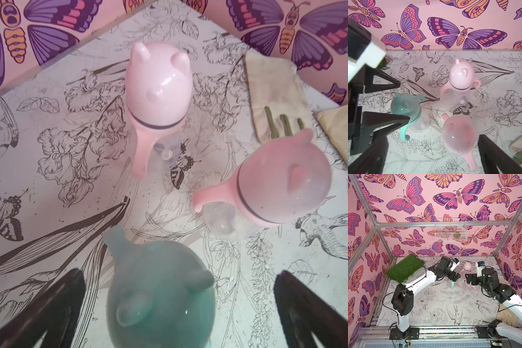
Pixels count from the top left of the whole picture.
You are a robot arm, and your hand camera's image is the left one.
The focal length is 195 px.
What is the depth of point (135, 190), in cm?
30.8
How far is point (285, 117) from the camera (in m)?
0.398
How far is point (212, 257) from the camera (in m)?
0.289
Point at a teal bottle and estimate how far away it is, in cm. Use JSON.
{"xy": [158, 295], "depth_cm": 9.7}
